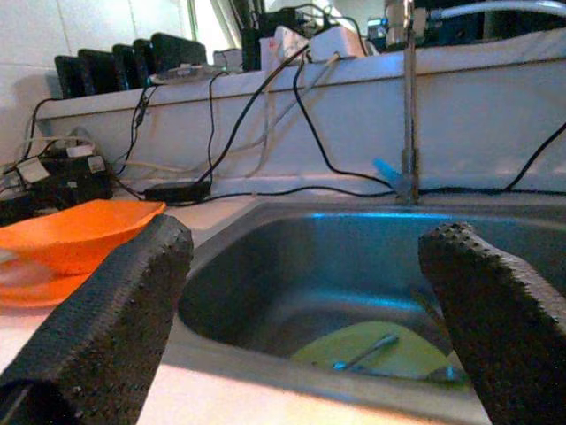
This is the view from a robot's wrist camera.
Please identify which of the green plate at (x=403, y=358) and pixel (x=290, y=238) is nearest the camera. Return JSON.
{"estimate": "green plate at (x=403, y=358)"}

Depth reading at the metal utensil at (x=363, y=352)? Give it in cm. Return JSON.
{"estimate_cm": 50.9}

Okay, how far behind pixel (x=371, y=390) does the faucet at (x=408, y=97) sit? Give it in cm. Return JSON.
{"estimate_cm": 31.7}

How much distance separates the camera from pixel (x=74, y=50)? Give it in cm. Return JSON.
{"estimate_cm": 100.7}

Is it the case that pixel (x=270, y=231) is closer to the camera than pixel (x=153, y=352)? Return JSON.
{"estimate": false}

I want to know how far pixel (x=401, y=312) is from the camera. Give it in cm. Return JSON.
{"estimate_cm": 57.3}

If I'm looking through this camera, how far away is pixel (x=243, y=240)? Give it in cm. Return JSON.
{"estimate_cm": 54.2}

